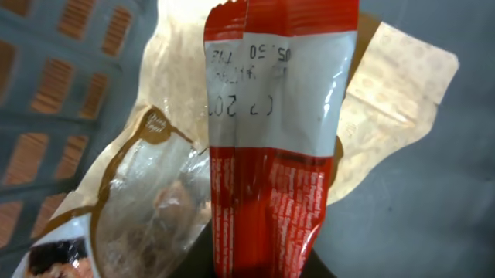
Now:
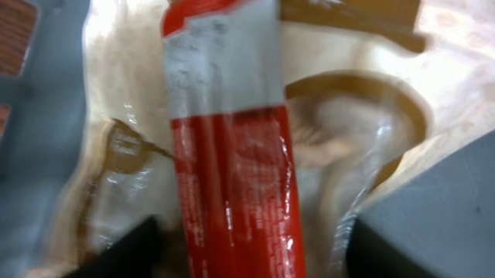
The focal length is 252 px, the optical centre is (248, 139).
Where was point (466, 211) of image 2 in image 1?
[380, 211]
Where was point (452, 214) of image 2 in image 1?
[371, 213]
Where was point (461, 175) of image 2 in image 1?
[376, 187]
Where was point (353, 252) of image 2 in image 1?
on the gripper
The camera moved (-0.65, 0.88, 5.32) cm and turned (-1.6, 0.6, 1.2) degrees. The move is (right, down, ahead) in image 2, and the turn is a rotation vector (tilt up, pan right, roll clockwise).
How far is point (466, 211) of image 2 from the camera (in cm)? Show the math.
Same point in image 1: (380, 211)
Lens distortion: small
Corrected for the turn = (380, 211) rotated by (1.6, -0.6, -1.2) degrees = (377, 200)
Disparity in x = 377 − 466 = -89 px
Pixels from centre = 377 − 248 = 129 px
Depth = (focal length × move right − pixels from centre × move ahead) ÷ disparity = (252 × (-0.65) − 129 × 5.32) ÷ (-89) = (-163.8 − 686.28) ÷ (-89) = -850.08 ÷ (-89) = 9.6 cm
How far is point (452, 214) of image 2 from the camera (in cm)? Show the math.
Same point in image 1: (371, 213)
Lens distortion: small
Corrected for the turn = (371, 213) rotated by (1.6, -0.6, -1.2) degrees = (368, 203)
Disparity in x = 368 − 452 = -84 px
Pixels from centre = 368 − 248 = 120 px
Depth = (focal length × move right − pixels from centre × move ahead) ÷ disparity = (252 × (-0.65) − 120 × 5.32) ÷ (-84) = (-163.8 − 638.4) ÷ (-84) = -802.2 ÷ (-84) = 9.6 cm
